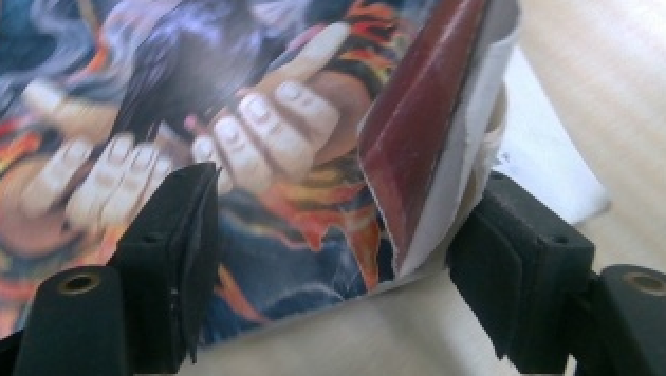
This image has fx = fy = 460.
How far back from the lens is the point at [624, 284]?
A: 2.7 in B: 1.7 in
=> A: 2.7 in
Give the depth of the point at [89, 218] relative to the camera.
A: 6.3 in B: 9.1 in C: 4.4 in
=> C: 4.4 in
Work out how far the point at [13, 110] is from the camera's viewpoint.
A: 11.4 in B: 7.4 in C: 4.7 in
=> C: 4.7 in
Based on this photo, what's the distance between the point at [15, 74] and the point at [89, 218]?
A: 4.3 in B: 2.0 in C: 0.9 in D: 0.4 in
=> B: 2.0 in
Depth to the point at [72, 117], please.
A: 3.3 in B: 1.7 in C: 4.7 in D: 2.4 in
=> C: 4.7 in
